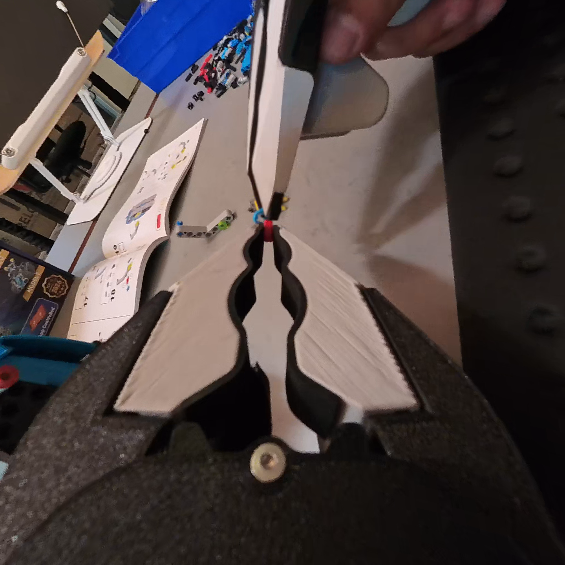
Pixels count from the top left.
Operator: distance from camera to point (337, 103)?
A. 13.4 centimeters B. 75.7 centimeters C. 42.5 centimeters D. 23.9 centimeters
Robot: A.
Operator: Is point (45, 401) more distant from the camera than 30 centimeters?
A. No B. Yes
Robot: A.
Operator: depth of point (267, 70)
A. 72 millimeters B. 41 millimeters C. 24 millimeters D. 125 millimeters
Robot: D.
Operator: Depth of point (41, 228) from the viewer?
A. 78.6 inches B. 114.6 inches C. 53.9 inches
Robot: B.
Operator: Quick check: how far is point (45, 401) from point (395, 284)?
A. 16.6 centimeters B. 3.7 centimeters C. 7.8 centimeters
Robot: A.
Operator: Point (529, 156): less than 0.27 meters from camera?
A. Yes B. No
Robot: A.
